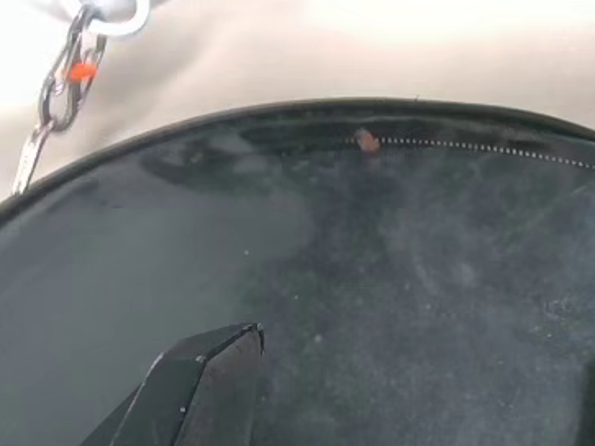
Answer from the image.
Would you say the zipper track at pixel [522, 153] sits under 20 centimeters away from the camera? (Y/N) Y
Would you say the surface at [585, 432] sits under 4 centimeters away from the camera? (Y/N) N
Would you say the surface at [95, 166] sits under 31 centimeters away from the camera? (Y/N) Y
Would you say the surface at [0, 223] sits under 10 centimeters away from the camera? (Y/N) N
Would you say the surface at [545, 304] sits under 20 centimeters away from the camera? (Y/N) Y
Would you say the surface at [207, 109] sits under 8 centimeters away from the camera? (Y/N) N
